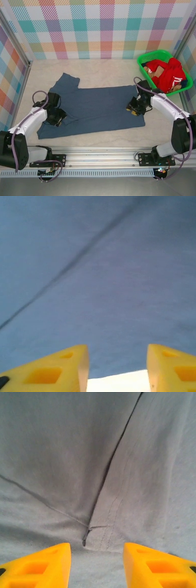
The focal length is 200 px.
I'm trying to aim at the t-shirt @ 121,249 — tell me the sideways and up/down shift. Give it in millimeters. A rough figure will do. right: 4 / up: 26
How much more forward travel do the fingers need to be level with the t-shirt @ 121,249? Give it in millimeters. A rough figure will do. 78
